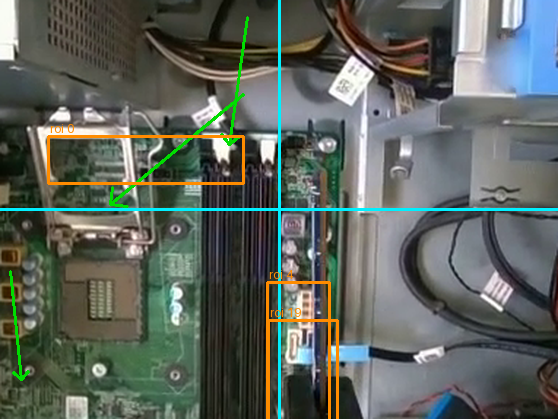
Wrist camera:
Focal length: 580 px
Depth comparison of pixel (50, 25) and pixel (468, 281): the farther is pixel (468, 281).
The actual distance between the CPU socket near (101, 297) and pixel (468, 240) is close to 0.190 m.
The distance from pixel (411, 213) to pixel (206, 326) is 0.119 m.
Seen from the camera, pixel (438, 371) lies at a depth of 0.305 m.
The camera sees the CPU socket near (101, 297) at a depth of 0.290 m.
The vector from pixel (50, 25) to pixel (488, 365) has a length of 0.262 m.
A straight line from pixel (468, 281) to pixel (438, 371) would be 0.051 m long.
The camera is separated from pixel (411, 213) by 0.299 m.
